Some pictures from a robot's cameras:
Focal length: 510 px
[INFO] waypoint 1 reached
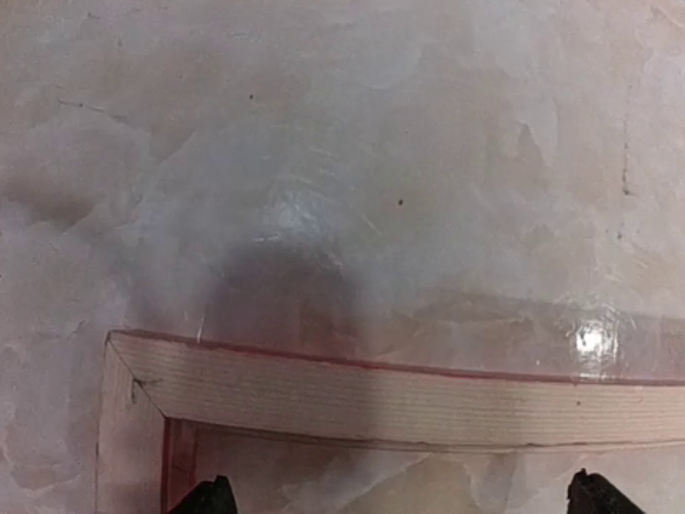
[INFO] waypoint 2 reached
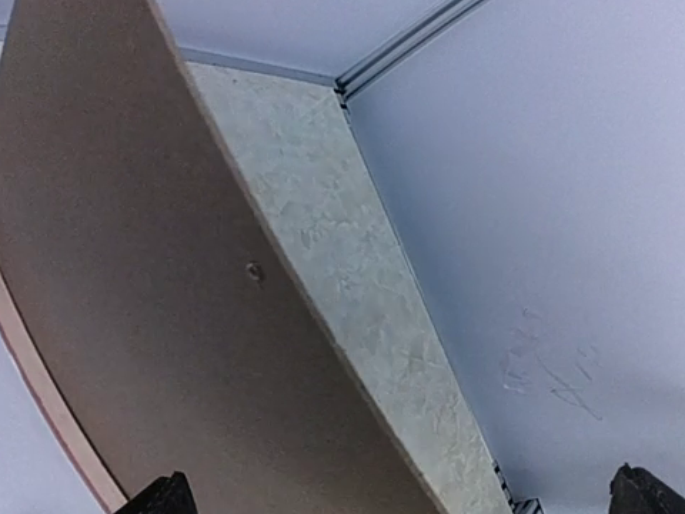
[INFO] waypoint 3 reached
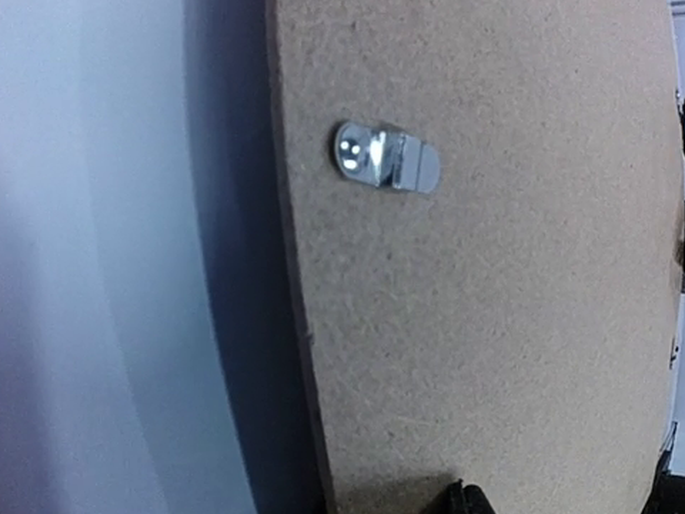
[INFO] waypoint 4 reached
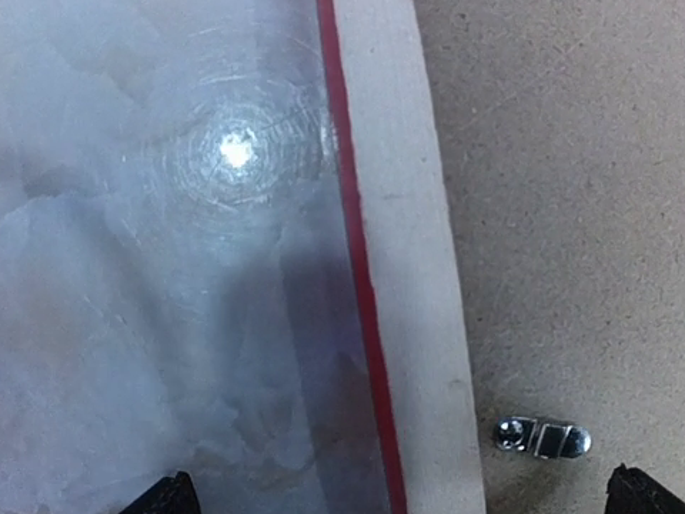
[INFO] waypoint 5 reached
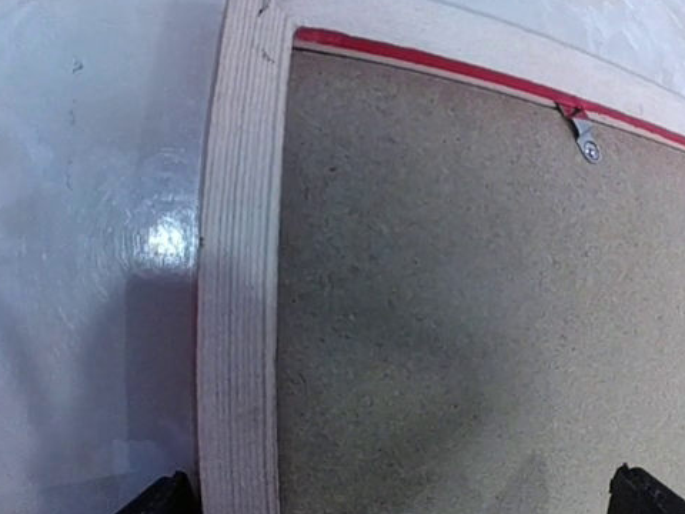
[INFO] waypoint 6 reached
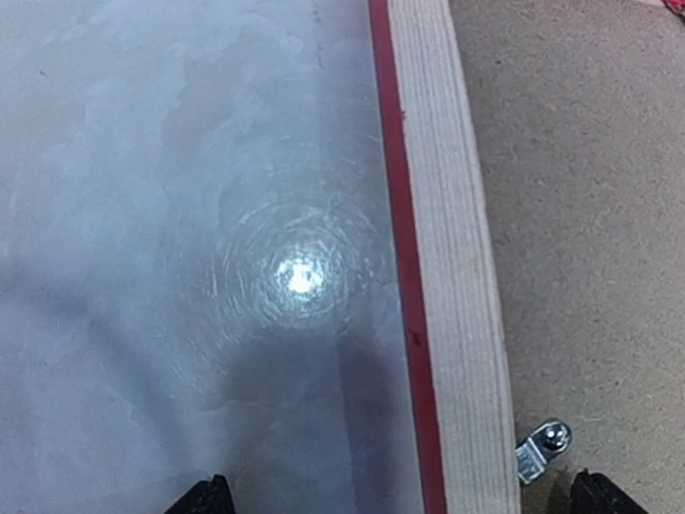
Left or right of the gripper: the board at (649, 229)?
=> Right
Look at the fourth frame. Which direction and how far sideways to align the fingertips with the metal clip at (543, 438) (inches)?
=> 1.3 inches right
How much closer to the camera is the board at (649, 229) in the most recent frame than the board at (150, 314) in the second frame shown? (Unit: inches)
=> 1.4 inches
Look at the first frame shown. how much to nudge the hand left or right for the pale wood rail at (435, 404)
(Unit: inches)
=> 0.3 inches right
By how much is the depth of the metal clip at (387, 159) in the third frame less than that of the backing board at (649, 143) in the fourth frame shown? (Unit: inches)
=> 0.9 inches
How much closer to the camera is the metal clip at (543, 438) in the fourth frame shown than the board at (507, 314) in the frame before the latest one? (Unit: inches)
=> 0.9 inches
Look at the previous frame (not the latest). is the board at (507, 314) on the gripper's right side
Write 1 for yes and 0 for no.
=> 1
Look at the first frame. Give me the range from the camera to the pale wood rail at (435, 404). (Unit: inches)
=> 4.1 inches
